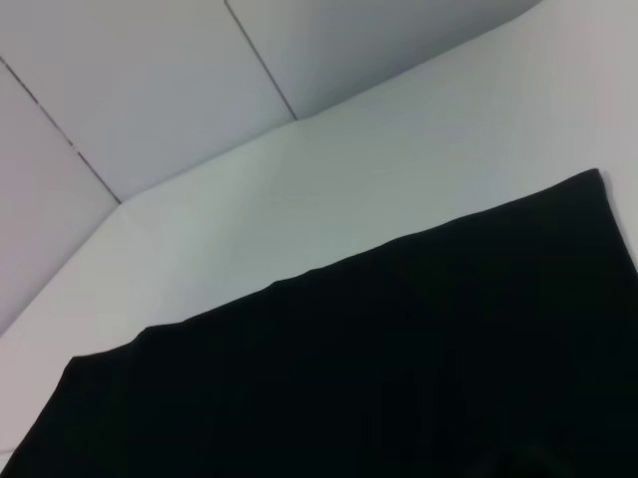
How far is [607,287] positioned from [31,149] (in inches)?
37.35

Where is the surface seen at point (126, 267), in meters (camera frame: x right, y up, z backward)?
(-0.269, -0.036, -0.822)

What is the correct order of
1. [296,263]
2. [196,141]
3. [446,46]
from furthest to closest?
[196,141] → [446,46] → [296,263]

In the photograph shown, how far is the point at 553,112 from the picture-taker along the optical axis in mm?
523

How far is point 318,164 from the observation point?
74.5 centimetres

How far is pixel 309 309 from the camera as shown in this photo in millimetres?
465

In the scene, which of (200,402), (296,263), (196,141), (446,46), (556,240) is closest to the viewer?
(556,240)

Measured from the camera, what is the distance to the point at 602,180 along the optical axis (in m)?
0.404

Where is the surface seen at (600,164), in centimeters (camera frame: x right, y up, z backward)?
(19.1, 5.3, -42.2)

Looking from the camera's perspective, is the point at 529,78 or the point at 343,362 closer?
the point at 343,362

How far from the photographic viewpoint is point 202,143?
101.7 centimetres

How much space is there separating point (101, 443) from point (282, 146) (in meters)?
0.520

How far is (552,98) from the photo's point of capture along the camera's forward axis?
0.546m

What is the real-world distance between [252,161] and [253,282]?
375mm

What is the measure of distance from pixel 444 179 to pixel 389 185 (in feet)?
0.218

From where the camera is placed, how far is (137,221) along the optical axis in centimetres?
98.5

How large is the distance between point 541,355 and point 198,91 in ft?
2.548

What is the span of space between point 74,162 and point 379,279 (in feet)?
2.665

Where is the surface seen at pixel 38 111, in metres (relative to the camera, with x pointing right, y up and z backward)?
(-0.487, 0.220, -1.036)

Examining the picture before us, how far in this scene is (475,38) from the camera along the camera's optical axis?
0.811 meters

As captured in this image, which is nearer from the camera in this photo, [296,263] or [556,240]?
[556,240]

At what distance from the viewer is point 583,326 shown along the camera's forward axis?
31.1cm

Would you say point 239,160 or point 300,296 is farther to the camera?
point 239,160
